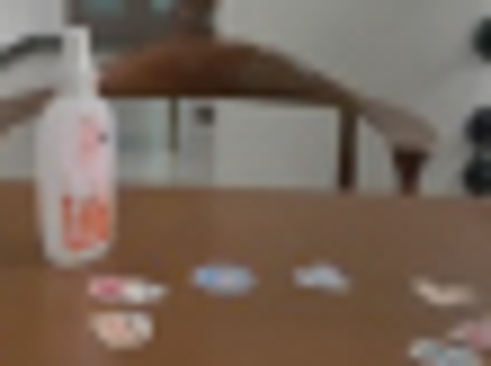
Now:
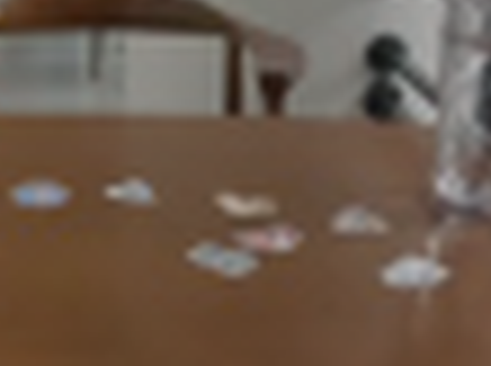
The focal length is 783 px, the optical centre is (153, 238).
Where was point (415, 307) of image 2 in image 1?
out of view
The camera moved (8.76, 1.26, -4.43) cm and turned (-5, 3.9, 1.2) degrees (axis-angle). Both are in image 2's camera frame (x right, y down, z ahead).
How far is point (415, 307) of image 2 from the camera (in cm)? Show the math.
Same point in image 1: out of view, so can't triangulate
Depth by eye ≈ 41.0 cm
